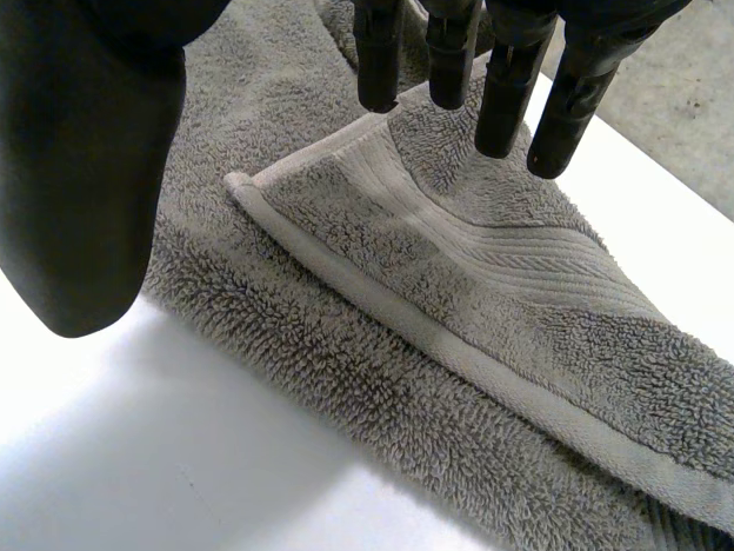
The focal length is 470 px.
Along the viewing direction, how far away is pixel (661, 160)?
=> I'd say 24.6 inches.
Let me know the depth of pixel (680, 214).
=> Pixel (680, 214) sits about 21.3 inches away.
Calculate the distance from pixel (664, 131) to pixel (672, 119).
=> About 0.6 inches, straight-line.
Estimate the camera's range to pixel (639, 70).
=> I'd say 23.9 inches.
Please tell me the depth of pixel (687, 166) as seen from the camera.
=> Estimated at 24.0 inches.
